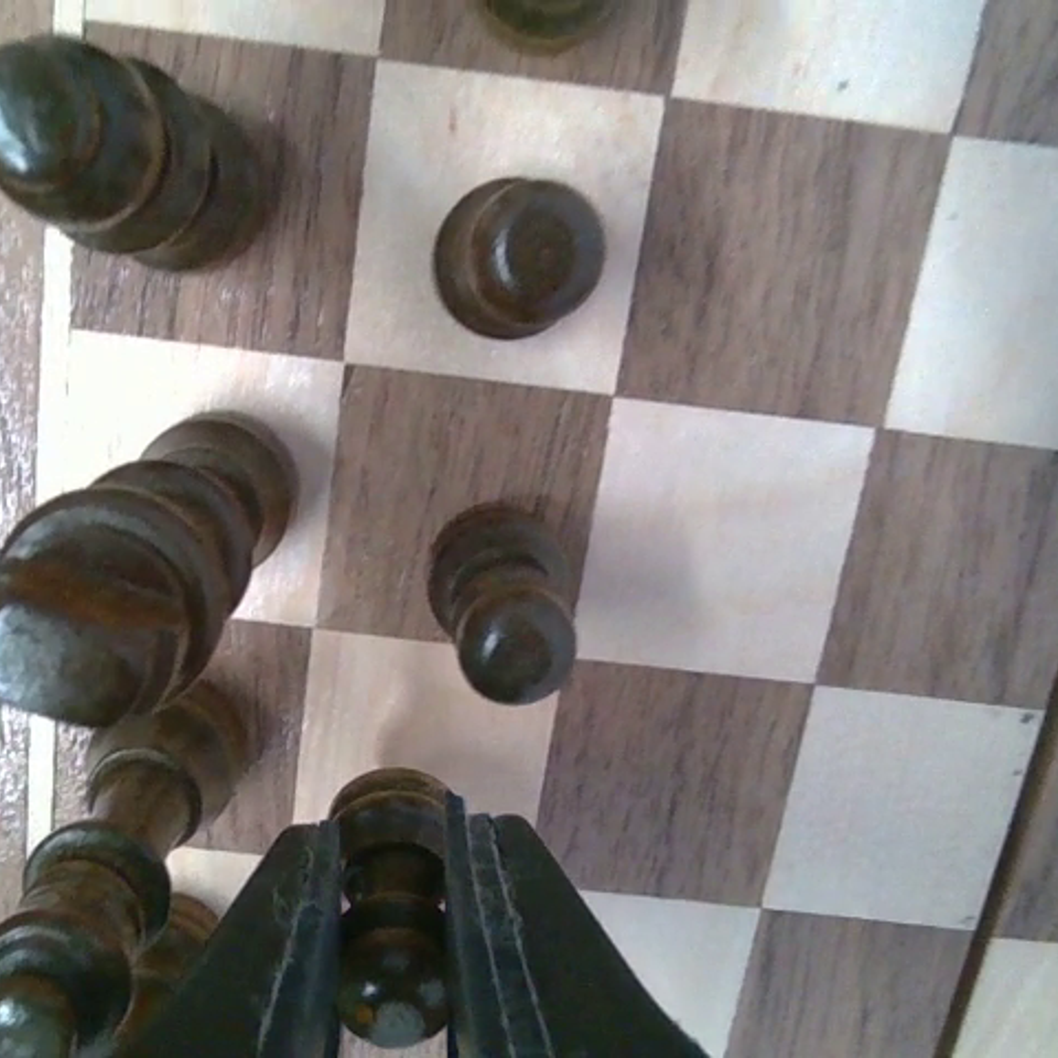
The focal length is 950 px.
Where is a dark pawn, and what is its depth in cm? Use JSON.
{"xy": [519, 258], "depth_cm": 7.4}
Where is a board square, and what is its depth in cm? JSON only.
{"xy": [792, 197], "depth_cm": 9.8}
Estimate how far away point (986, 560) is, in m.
0.108
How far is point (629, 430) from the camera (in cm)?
10.4
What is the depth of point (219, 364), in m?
0.103
